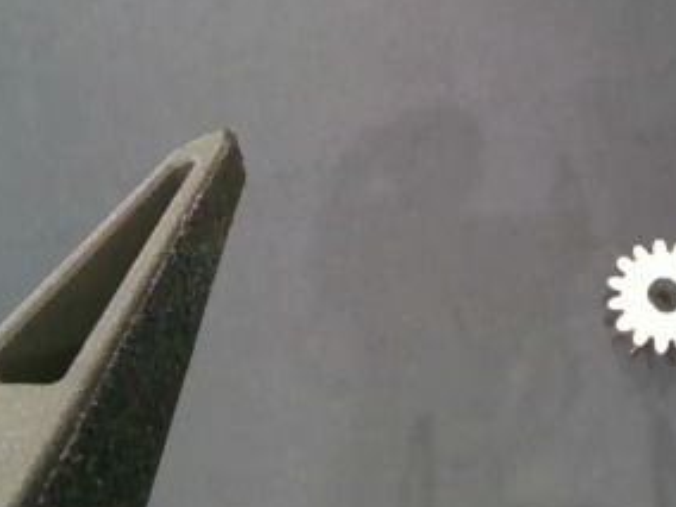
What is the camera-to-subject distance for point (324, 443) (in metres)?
0.373

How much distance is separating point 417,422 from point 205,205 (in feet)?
0.894

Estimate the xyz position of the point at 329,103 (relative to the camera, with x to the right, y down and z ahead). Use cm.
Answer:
(-0.3, -8.2, 42.2)

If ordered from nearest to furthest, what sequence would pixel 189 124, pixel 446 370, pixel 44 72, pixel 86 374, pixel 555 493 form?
1. pixel 86 374
2. pixel 555 493
3. pixel 446 370
4. pixel 189 124
5. pixel 44 72

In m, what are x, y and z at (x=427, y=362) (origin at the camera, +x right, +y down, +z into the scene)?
(0.044, 0.052, 0.372)

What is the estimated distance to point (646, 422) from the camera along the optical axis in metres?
0.340

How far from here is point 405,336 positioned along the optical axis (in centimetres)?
37.8

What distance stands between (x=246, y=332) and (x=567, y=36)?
22.9 cm

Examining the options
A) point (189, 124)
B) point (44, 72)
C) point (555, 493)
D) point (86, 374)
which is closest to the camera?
point (86, 374)

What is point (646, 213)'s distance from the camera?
14.35 inches

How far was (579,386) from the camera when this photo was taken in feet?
1.153

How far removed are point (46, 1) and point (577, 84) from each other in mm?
316

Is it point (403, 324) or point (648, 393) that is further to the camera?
point (403, 324)

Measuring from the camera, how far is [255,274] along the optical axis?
0.404m

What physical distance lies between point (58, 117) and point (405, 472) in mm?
272

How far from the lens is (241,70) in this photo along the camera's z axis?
1.442 feet

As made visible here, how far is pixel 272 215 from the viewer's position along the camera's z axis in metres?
0.411

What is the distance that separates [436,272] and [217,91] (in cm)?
16.1

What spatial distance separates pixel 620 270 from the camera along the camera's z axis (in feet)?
1.180

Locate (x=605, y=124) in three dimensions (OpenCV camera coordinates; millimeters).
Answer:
(139, -66, 382)

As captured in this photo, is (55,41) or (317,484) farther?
(55,41)

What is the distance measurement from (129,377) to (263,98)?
357 millimetres

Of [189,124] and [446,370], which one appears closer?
[446,370]
